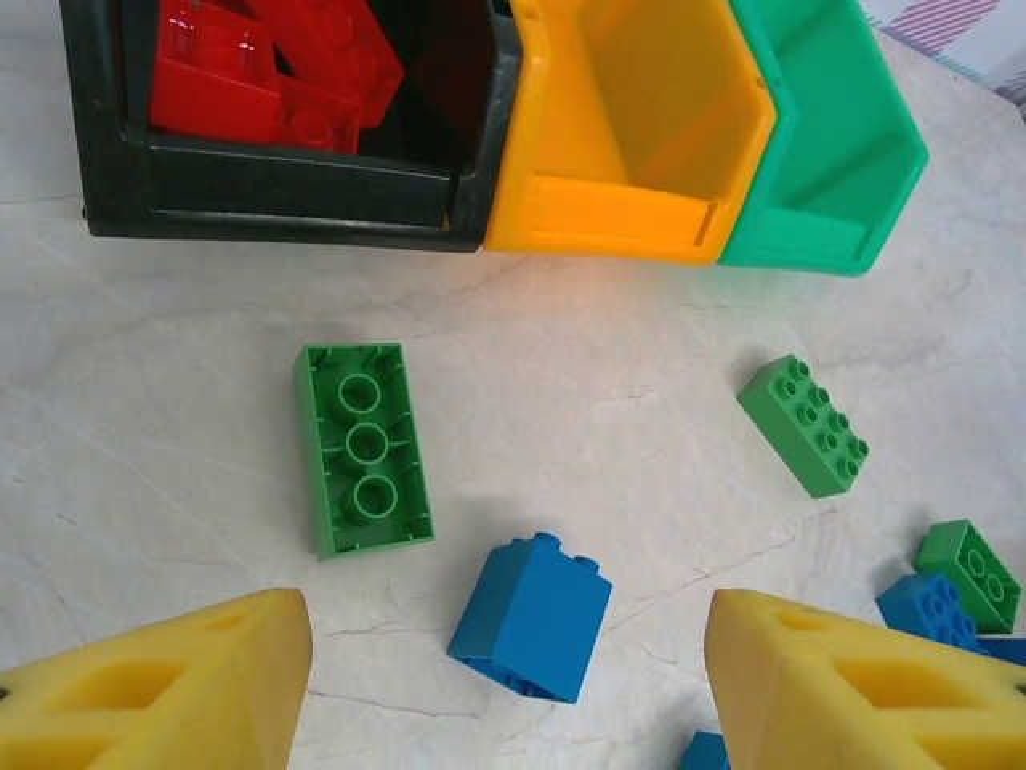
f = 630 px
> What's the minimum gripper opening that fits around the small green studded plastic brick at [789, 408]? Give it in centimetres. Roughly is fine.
roughly 4 cm
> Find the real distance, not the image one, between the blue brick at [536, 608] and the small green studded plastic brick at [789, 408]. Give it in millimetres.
They're about 172 mm apart.
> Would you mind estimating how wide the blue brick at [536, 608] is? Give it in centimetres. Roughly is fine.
Approximately 4 cm.
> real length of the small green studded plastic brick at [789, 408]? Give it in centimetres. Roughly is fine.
I'd say 7 cm.
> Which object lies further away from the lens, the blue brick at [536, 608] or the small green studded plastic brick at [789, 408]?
The small green studded plastic brick is the more distant one.
